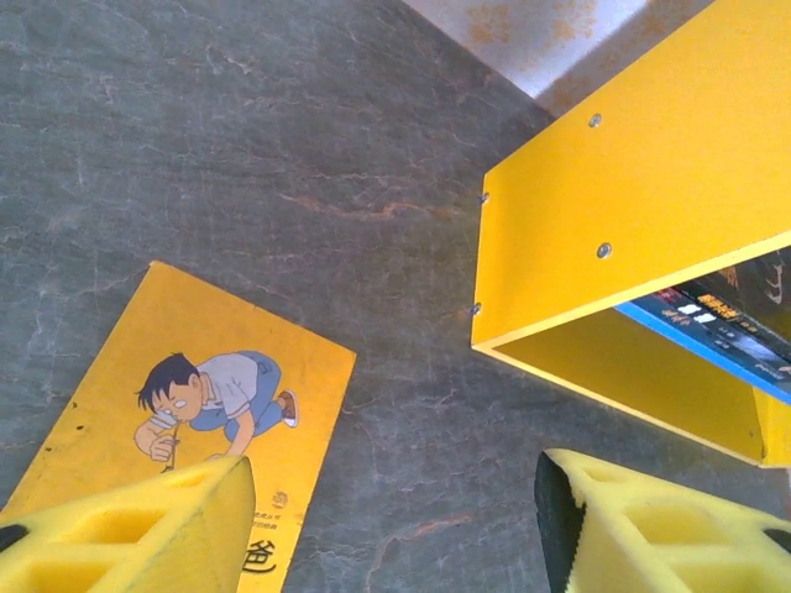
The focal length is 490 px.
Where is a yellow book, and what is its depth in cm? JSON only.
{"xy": [199, 376], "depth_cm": 28.6}
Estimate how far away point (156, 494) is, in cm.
7.4
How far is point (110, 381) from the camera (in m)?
0.262
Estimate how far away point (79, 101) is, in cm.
31.2
